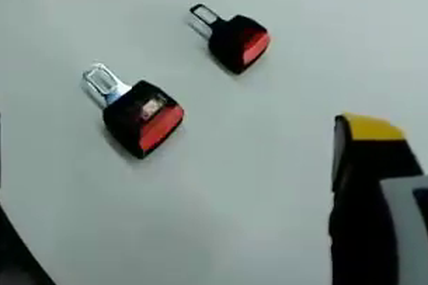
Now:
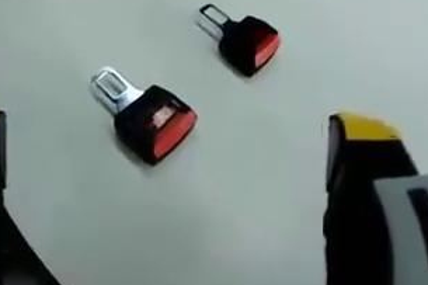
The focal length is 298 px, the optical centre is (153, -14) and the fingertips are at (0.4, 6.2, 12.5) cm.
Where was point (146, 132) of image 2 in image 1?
[134, 125]
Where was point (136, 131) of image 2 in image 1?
[125, 124]
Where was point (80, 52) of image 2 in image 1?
[73, 51]
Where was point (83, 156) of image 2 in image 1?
[73, 150]
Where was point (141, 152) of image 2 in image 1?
[129, 146]
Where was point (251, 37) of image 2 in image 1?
[239, 35]
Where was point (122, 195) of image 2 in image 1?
[111, 188]
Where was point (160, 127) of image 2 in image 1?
[147, 120]
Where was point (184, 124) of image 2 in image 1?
[171, 118]
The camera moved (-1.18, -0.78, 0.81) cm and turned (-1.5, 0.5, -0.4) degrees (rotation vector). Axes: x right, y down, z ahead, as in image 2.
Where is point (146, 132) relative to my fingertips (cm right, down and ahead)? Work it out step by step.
Same point in image 1: (134, 125)
Lens distortion: too large to triangulate
Depth by eye ≈ 18.8 cm
Right of the camera ≈ -0.5 cm
Down from the camera ≈ 10.0 cm
From the fingertips = (right, down, depth) - fingertips = (-0.5, 10.0, 18.8) - (0.4, 6.2, 12.5) = (-0.9, 3.8, 6.3) cm
Between the fingers? no
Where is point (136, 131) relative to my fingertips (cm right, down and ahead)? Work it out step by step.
Same point in image 1: (125, 124)
Lens distortion: too large to triangulate
Depth by eye ≈ 19.0 cm
Right of the camera ≈ -1.2 cm
Down from the camera ≈ 10.1 cm
From the fingertips = (right, down, depth) - fingertips = (-1.2, 10.1, 19.0) - (0.4, 6.2, 12.5) = (-1.6, 3.9, 6.5) cm
Between the fingers? no
